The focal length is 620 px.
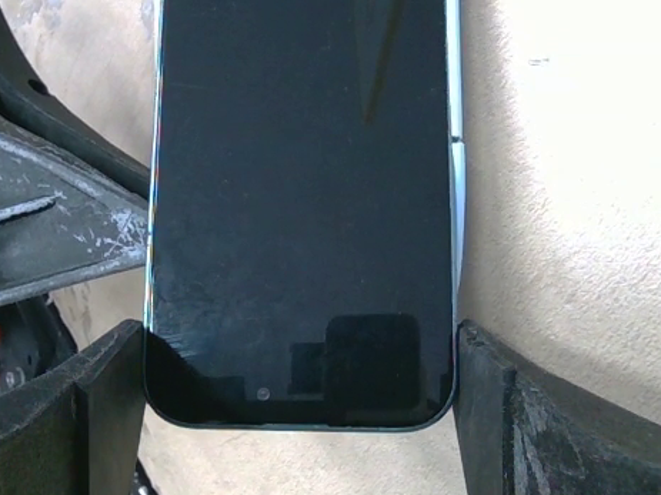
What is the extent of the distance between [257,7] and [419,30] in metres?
0.040

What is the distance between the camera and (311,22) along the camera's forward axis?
0.496 feet

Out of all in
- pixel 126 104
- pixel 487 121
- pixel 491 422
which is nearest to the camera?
pixel 491 422

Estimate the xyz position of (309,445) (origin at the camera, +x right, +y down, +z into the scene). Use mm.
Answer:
(-7, 67, 207)

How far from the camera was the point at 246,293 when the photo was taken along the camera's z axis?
141 millimetres

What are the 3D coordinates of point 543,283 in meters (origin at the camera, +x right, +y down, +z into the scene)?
(0.050, 0.009, 0.148)

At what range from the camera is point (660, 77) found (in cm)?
13.0

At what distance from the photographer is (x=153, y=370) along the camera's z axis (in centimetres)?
13.9

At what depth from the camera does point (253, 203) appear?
14.4 cm

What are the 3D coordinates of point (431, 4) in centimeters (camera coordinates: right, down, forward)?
(2.4, -5.8, 15.0)

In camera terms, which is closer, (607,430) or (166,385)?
(607,430)

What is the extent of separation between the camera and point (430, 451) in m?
0.172

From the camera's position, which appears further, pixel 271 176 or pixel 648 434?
pixel 271 176

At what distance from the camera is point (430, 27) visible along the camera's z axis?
0.149m

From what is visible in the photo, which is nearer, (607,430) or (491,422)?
(607,430)

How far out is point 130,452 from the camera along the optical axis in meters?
0.126

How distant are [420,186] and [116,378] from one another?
0.077 m

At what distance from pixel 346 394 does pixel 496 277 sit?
0.050 m

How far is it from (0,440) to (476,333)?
0.092 meters

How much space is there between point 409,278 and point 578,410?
2.15 inches

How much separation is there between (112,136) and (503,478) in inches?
9.91

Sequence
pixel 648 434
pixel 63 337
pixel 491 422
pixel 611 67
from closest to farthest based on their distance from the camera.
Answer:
1. pixel 648 434
2. pixel 491 422
3. pixel 611 67
4. pixel 63 337

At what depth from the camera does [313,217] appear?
0.143 m
